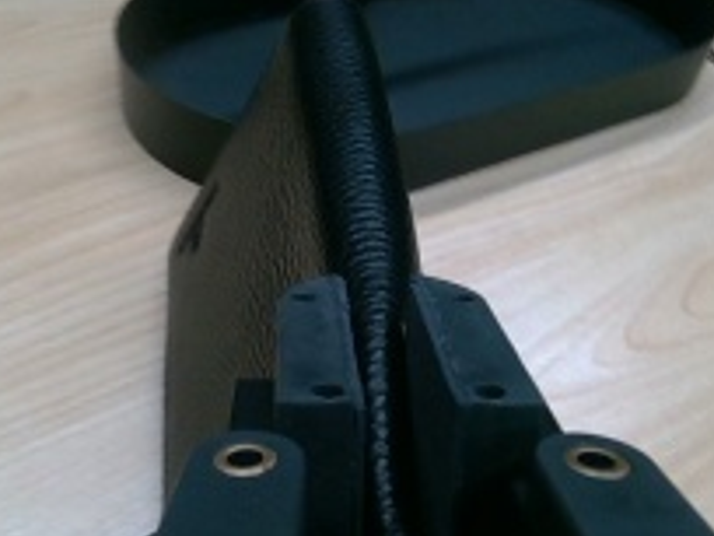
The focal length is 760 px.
Query: From the camera, how far is the flat black leather wallet located at (x=327, y=173), in millimetres?
Result: The flat black leather wallet located at (x=327, y=173) sits 146 millimeters from the camera.
Query: Now determine: point (x=288, y=495) or point (x=173, y=289), which is farther from the camera?
Result: Comparing point (x=173, y=289) and point (x=288, y=495), the more distant object is point (x=173, y=289).
Query: Point (x=656, y=113) or point (x=29, y=218): which one is farther away from the camera?
Result: Between point (x=656, y=113) and point (x=29, y=218), the more distant from the lens is point (x=656, y=113).
Query: Point (x=57, y=155) is how far from the camera, in millimetres?
Result: The z-distance from the camera to point (x=57, y=155) is 276 millimeters.
